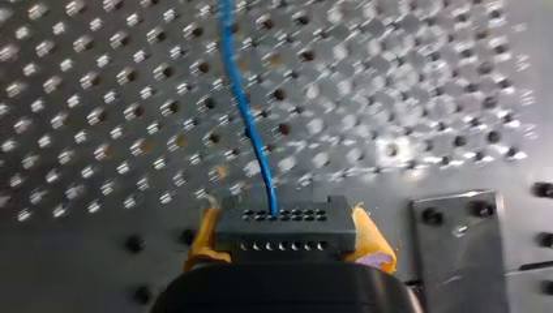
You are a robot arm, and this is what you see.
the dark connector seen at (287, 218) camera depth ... 12 cm
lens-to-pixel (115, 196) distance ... 22 cm
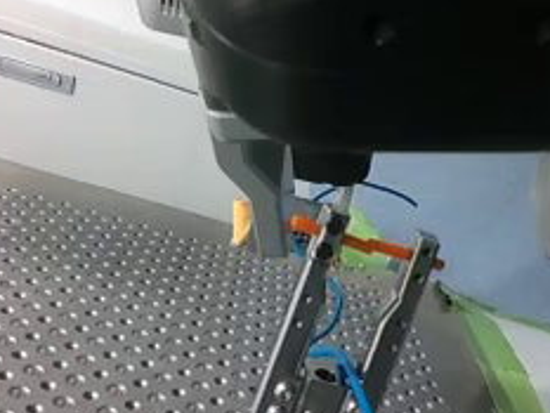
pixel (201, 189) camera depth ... 114 cm
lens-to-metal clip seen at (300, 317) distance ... 18 cm
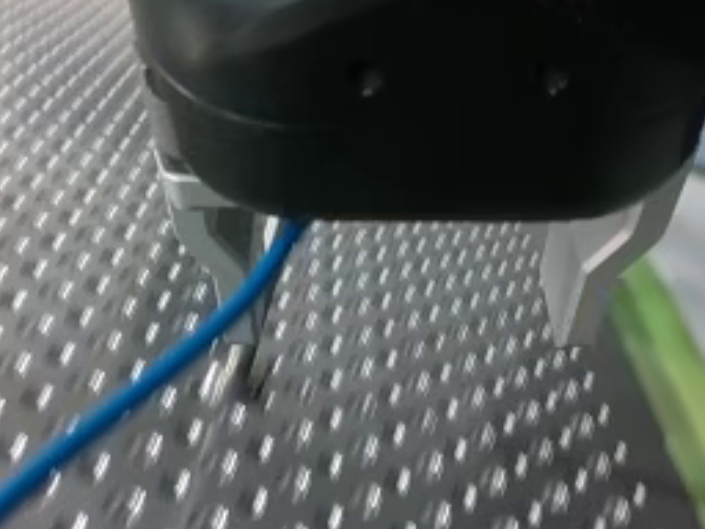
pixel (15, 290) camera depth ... 26 cm
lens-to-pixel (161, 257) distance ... 30 cm
